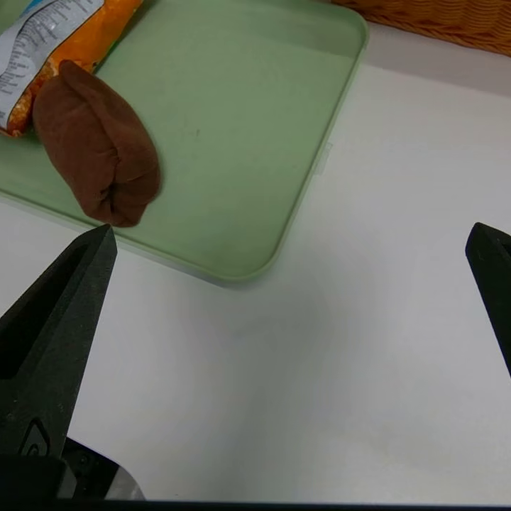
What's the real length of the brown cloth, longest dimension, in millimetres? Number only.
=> 124
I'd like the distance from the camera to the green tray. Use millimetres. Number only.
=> 406
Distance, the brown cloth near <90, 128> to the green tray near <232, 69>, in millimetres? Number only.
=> 147
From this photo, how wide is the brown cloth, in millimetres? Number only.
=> 71
